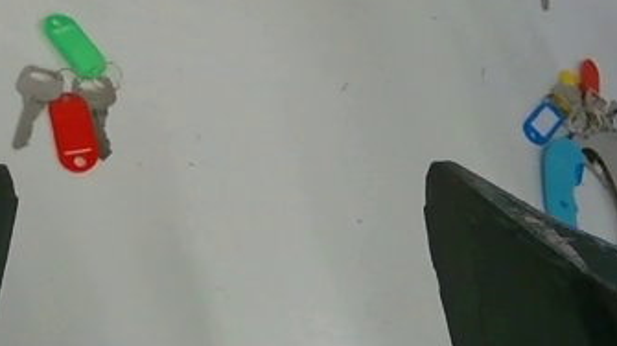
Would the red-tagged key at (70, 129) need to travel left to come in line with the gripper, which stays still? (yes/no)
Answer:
no
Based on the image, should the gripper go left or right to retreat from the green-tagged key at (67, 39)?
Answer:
right
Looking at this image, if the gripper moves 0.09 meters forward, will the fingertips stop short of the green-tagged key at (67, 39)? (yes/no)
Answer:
yes
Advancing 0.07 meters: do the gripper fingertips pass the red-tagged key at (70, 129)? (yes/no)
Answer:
no
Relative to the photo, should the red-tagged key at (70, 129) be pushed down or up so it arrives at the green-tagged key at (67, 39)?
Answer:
up
